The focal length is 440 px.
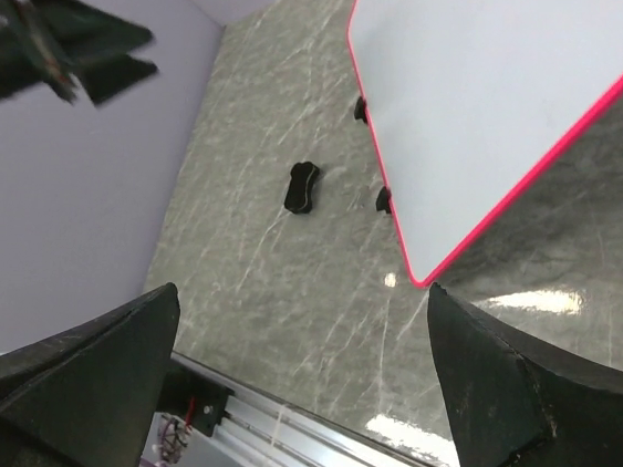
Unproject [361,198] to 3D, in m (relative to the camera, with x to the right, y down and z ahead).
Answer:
(0.063, -0.044, 0.553)

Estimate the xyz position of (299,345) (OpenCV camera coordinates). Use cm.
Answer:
(-1.5, 14.1, 54.7)

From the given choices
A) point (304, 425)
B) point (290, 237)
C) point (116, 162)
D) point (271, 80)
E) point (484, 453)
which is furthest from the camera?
point (116, 162)

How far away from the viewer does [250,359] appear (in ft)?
1.97

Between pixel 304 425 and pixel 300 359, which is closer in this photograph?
pixel 304 425

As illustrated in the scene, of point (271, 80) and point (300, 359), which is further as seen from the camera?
point (271, 80)

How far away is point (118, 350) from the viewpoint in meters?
0.11

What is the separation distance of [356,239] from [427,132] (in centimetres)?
17.3

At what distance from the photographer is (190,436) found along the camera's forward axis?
628 millimetres

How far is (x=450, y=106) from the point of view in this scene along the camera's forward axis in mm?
369

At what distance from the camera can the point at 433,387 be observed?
413 mm

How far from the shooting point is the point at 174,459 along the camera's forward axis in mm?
634

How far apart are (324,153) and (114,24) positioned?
1.047 ft

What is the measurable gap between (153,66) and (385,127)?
26.5cm

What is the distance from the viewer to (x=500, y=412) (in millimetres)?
89

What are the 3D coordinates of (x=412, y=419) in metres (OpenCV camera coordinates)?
(0.098, 0.181, 0.417)

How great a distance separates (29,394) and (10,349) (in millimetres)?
848

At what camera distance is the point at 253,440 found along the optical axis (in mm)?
546

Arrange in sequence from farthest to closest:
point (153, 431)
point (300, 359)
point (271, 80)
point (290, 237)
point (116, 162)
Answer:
point (116, 162)
point (271, 80)
point (153, 431)
point (290, 237)
point (300, 359)

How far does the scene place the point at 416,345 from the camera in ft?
1.44

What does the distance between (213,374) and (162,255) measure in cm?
31.6

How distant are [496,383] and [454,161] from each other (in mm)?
296

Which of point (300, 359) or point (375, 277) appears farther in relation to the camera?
point (300, 359)
